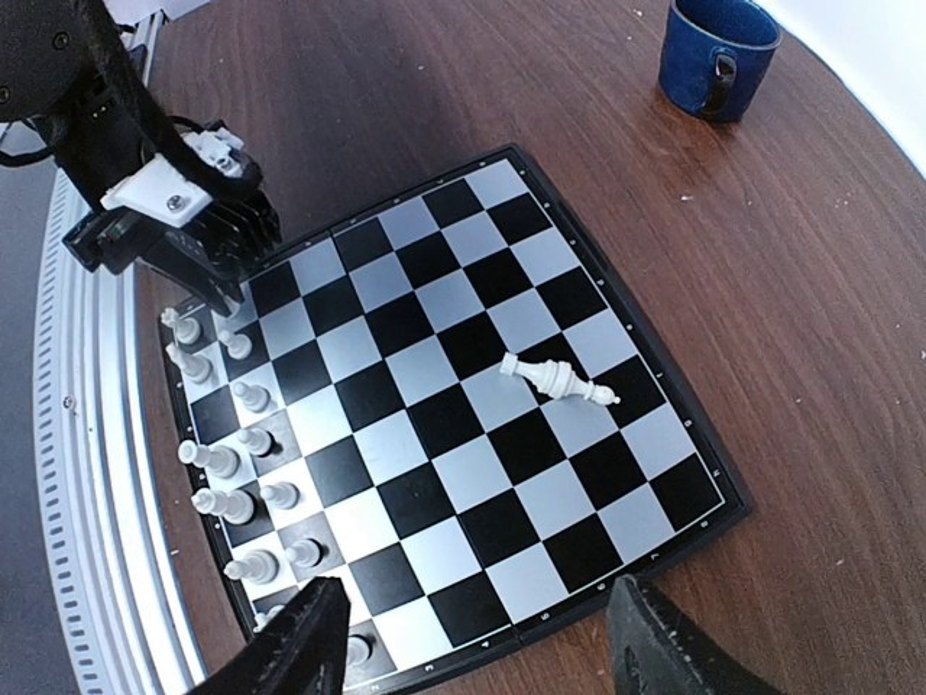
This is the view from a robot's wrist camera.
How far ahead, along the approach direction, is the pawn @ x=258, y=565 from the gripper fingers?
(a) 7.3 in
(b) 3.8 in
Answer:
(b)
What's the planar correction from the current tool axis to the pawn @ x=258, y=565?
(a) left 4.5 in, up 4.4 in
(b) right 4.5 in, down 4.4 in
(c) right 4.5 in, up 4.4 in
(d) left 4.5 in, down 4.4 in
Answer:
(d)
